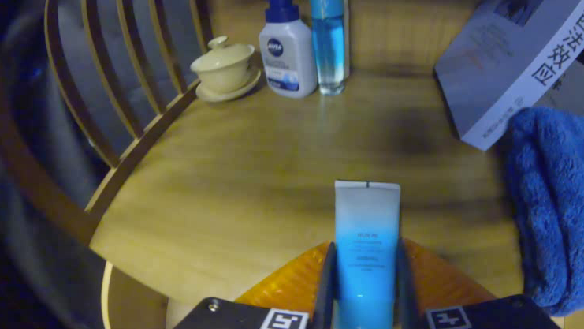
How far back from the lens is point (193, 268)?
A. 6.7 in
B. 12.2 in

A

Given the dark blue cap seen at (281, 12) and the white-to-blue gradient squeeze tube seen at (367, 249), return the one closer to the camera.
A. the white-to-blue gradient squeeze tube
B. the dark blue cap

A

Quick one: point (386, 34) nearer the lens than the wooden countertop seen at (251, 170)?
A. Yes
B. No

B

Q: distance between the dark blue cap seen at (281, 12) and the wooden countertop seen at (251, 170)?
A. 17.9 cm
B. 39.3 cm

A

